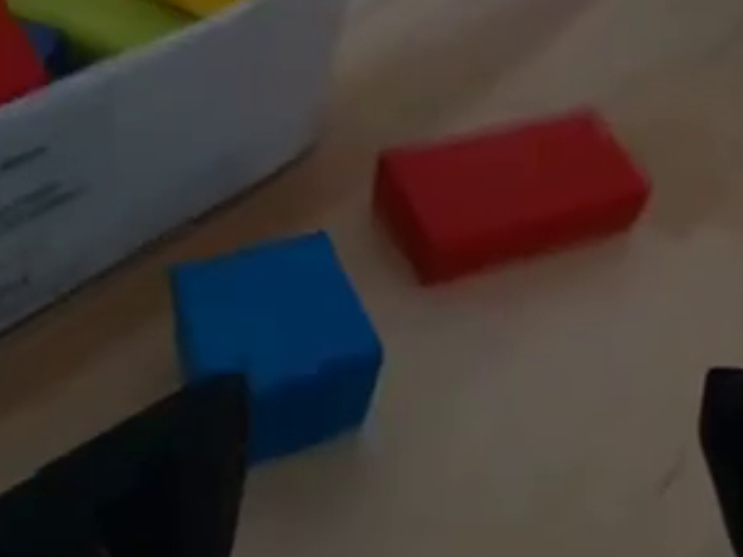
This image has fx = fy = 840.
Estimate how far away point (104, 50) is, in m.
0.20
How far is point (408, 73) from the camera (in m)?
0.24
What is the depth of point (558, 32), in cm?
26.2
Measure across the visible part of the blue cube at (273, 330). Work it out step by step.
Real size ≈ 4.0 cm
Endpoints: (250, 248), (307, 447)
Size in pixels = sqrt((307 - 250)^2 + (447 - 248)^2) = 207 px
